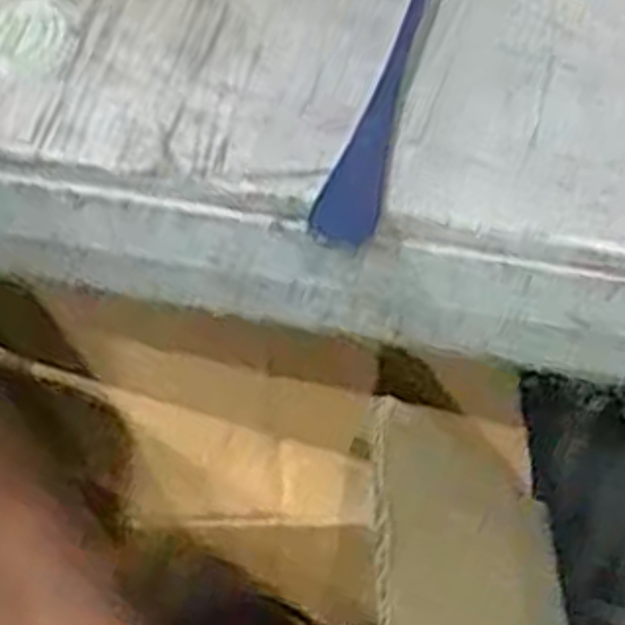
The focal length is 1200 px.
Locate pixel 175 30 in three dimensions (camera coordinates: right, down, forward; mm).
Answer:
(-38, -79, 360)

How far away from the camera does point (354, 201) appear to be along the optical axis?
12.58 inches

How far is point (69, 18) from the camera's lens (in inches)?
14.19

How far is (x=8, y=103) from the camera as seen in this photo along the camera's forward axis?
1.111ft

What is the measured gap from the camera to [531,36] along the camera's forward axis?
0.369 metres

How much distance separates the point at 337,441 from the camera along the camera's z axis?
0.400m

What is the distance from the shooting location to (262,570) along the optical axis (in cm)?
41.1

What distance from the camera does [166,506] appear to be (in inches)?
15.30

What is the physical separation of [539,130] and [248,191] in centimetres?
8.2

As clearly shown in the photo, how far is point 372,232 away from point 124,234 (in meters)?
0.067

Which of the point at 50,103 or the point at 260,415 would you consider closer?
the point at 50,103

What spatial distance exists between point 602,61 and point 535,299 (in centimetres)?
8.6

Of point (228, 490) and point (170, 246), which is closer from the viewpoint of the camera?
point (170, 246)

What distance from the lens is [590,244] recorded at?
0.311 metres

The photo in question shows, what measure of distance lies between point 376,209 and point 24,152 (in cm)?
9.3

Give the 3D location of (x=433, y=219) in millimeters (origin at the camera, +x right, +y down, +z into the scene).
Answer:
(32, -24, 318)

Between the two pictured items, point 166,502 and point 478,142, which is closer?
point 478,142

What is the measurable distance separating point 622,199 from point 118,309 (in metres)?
0.171

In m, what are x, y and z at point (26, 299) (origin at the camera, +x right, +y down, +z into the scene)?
(-0.091, -0.003, 0.394)

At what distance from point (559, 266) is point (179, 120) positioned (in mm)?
109

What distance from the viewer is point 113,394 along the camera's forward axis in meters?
0.395
